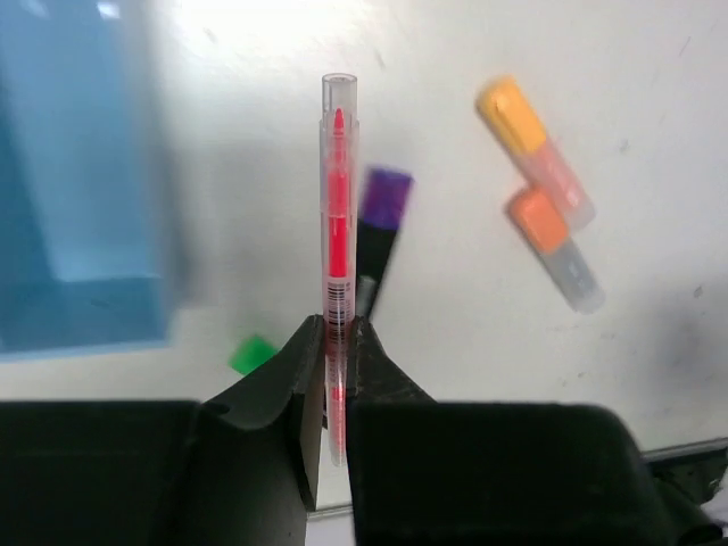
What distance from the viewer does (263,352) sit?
0.29m

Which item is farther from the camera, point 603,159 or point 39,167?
point 603,159

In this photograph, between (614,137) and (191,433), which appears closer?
(191,433)

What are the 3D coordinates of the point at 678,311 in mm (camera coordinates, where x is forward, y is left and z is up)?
(375, -274, -29)

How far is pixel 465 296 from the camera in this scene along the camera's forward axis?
0.32 metres

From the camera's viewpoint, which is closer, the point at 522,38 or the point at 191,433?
the point at 191,433

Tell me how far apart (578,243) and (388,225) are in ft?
0.51

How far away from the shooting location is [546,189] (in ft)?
0.94

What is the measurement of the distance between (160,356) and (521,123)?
0.27 metres

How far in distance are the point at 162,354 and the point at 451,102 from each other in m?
0.24

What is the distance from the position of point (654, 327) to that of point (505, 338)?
0.466 ft

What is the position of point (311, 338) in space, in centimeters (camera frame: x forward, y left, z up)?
(12.0, 1.2, -1.6)

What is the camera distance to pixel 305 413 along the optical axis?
0.260ft

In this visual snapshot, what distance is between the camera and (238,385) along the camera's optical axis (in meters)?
0.09

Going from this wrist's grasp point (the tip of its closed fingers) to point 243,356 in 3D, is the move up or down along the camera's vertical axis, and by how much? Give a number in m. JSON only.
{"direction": "down", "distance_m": 0.035}

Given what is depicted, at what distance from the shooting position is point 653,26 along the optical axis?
0.27m

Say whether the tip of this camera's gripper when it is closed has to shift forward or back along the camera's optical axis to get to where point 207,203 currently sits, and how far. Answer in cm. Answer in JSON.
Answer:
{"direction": "forward", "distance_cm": 10.7}

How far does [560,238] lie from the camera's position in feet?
0.98

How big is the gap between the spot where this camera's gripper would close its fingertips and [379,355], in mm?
43

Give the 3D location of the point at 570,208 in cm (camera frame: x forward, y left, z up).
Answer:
(29.5, -14.3, 4.6)

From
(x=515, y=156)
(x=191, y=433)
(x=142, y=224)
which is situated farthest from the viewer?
(x=515, y=156)

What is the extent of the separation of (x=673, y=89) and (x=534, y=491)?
356 mm

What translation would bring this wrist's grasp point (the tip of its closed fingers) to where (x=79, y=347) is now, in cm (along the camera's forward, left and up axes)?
(4.8, 11.8, -1.5)

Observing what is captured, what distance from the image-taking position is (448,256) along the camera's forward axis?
30.5 cm

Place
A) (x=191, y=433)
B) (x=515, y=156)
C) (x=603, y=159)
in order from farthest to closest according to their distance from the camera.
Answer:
(x=603, y=159)
(x=515, y=156)
(x=191, y=433)

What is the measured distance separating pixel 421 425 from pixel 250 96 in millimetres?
241

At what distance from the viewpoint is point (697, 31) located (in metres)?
0.28
